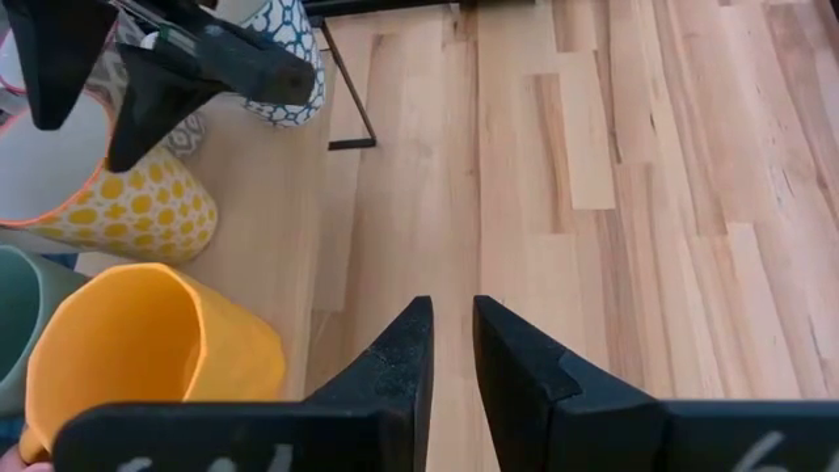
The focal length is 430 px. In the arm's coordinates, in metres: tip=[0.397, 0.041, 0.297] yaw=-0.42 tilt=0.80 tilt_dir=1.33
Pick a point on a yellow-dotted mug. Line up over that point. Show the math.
Yellow-dotted mug: at (138, 214)
Where the gripper would land: (488, 395)
Offset right in the picture ≈ -0.192 m
Offset up in the picture ≈ 0.086 m
Picture right, in the arm's axes = (cos(yaw), sin(yaw)) = (cos(-0.42), sin(-0.42)) = (0.913, -0.408)
Picture up, in the arm's axes = (-sin(yaw), cos(yaw)) = (0.408, 0.913)
Move = offset right · picture right + offset up · picture up = -0.192 · (0.913, -0.408) + 0.086 · (0.408, 0.913) = (-0.140, 0.157) m
New position = tip + move = (0.397, 0.041) + (-0.140, 0.157) = (0.257, 0.198) m
Length of the move = √((-0.140)² + 0.157²) = 0.210 m
Lined up before moving (within 0.02 m)? 0.210 ≥ 0.02, so no
